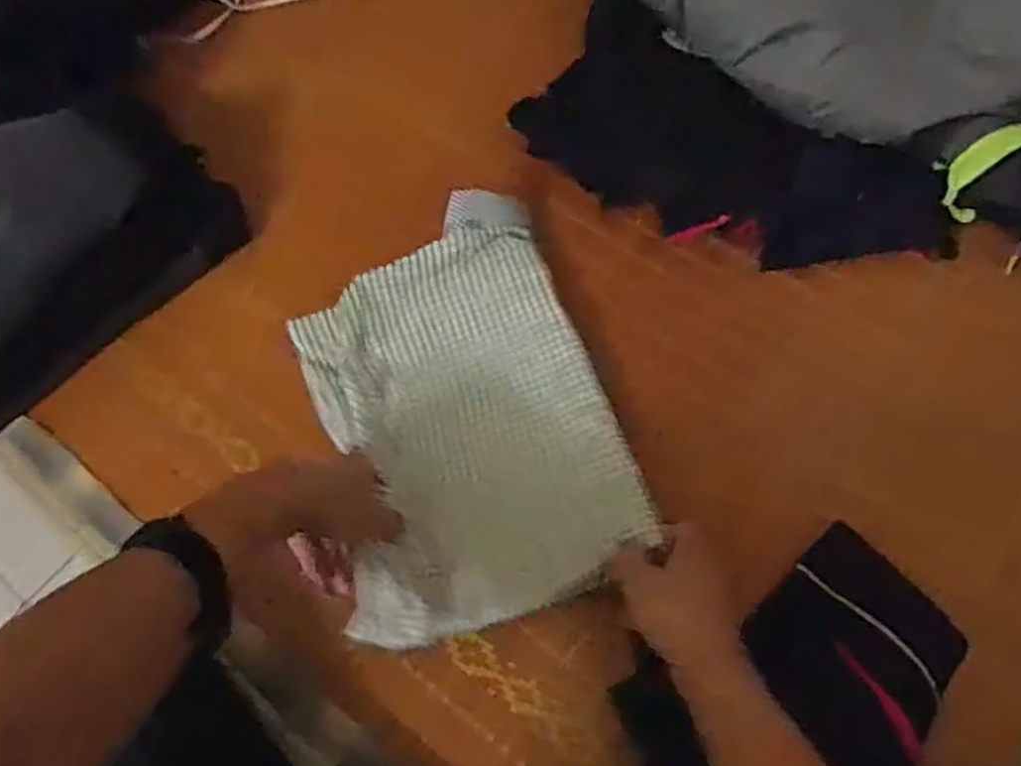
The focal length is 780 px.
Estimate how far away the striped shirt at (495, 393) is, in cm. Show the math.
Edge pixels: (370, 270), (521, 617)
True size ≈ 32.6 cm
Size in the image = √((521 - 370)² + (617 - 270)²) = 378 px
Distance from the camera = focal length × true size / size in the image = 780 × 32.6 / 378 = 67.3 cm
